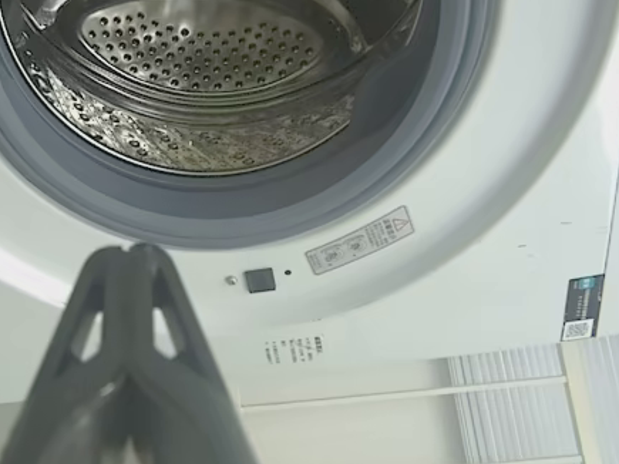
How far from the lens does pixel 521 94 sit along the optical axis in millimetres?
481

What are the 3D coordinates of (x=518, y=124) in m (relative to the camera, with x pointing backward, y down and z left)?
(-0.495, -0.071, -0.134)

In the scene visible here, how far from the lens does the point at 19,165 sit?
0.484 m

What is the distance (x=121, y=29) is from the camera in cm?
82.2

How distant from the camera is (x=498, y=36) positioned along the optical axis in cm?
45.8

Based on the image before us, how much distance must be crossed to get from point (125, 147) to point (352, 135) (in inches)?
6.77

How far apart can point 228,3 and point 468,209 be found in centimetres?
43.3

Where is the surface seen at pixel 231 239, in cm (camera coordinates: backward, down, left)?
(-54.5, 0.6, 6.1)

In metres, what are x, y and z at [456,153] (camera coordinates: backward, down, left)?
(-0.509, -0.054, -0.097)

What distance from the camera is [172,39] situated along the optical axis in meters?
0.838

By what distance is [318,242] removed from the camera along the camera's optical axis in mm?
553

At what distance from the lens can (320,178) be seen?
52.9 cm

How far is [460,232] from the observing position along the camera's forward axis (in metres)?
0.544

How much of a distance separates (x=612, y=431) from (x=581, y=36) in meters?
1.683

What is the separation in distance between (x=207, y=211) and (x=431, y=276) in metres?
0.176

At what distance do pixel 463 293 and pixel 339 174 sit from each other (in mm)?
138

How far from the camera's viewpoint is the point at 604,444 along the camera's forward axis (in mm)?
1915
